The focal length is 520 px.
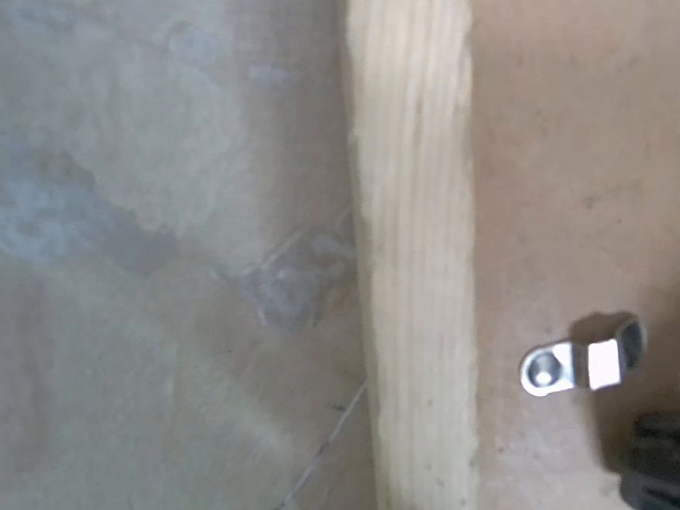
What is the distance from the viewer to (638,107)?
0.240 feet

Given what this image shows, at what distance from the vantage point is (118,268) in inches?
3.40

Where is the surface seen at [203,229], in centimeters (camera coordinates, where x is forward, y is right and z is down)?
(8.5, -2.0, -0.3)

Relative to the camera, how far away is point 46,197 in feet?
0.276

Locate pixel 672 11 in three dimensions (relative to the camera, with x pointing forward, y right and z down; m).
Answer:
(0.071, 0.048, -0.033)

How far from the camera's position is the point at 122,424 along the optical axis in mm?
92

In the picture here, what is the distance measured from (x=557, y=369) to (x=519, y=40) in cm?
5.0

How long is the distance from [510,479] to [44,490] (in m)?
0.080

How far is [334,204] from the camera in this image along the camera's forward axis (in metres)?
0.084

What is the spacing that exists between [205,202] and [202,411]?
1.28 inches

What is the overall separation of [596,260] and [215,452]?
7.1 cm

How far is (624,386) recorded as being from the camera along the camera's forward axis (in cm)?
8.7

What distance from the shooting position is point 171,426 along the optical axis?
92 mm

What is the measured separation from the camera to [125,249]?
3.38 inches

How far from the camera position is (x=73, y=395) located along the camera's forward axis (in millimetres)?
91

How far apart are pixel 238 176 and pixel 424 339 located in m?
0.036

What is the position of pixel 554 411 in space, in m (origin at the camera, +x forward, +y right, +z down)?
(0.088, 0.039, 0.027)

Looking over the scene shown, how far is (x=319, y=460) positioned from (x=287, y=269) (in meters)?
0.033
